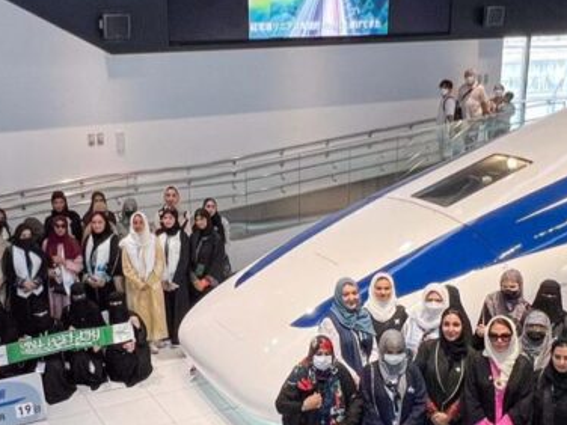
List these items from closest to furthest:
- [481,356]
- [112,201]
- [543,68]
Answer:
[481,356] → [112,201] → [543,68]

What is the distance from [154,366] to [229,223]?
2.45m

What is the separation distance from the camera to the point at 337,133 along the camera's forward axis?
39.5 feet

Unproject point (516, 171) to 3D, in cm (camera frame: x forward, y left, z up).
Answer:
(703, -195, 34)

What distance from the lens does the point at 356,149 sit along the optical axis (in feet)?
38.4

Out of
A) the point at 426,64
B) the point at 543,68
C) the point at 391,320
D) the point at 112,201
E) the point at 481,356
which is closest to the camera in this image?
the point at 481,356

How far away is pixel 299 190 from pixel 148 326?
315 cm

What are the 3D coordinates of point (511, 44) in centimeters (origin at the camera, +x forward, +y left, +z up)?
(1407, -378, 277)

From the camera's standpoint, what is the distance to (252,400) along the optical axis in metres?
5.80

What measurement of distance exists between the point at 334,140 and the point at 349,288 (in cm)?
624

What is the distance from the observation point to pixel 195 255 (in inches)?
316

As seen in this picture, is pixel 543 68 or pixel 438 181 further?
pixel 543 68

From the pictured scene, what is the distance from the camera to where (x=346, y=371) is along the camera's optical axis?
4738 mm

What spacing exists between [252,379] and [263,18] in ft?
20.7

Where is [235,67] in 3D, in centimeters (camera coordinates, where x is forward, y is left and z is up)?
(1093, 64, 190)

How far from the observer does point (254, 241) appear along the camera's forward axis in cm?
967

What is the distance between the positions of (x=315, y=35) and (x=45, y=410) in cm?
667

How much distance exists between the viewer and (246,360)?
5960mm

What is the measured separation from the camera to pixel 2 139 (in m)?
9.54

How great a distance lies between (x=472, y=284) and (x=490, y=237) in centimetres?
46

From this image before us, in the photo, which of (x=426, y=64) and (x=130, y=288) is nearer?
(x=130, y=288)

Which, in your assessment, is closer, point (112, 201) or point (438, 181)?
point (438, 181)

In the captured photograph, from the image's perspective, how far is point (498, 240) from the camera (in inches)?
253
